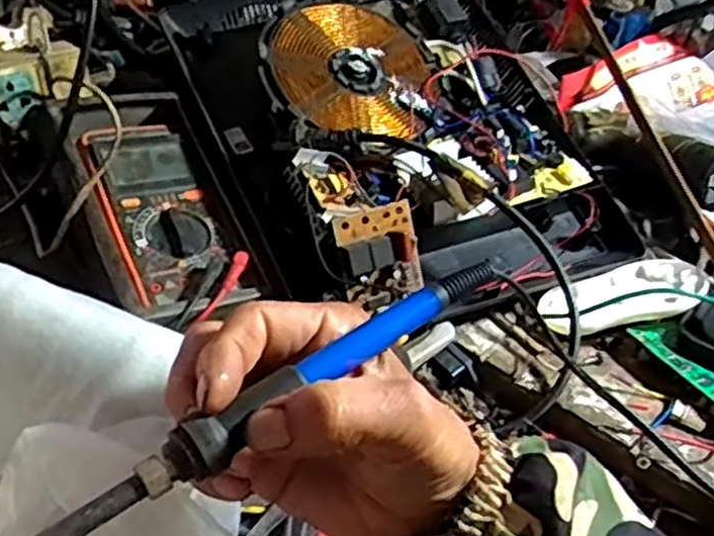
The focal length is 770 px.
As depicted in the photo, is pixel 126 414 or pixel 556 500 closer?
pixel 556 500

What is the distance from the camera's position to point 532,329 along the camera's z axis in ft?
1.78

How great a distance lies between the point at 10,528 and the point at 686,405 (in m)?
0.39

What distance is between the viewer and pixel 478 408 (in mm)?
515

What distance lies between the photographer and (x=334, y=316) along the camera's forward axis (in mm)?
305

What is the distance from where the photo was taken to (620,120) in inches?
28.85

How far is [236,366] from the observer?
0.891 feet

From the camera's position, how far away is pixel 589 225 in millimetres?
599

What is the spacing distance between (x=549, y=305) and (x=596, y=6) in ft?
1.41

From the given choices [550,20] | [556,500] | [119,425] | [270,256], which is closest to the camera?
[556,500]

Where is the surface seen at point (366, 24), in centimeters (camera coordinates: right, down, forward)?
(0.8, -20.7, 65.2)

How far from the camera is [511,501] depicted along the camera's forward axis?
0.978ft

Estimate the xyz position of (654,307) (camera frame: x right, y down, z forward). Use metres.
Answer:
(0.212, 0.028, 0.544)

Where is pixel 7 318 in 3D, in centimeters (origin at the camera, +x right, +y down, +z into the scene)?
(-15.4, 2.2, 34.4)

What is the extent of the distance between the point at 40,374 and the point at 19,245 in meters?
0.30

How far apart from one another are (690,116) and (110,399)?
68.1 cm

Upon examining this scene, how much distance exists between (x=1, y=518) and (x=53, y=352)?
7.0 centimetres

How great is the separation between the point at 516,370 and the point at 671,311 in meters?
0.12

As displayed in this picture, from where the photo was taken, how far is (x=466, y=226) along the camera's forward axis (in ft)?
1.84

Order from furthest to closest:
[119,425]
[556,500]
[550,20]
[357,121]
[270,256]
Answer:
[550,20], [357,121], [270,256], [119,425], [556,500]

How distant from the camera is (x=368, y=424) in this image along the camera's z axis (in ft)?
0.84

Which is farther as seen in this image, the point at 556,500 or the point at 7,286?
the point at 7,286

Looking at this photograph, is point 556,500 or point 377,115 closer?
point 556,500
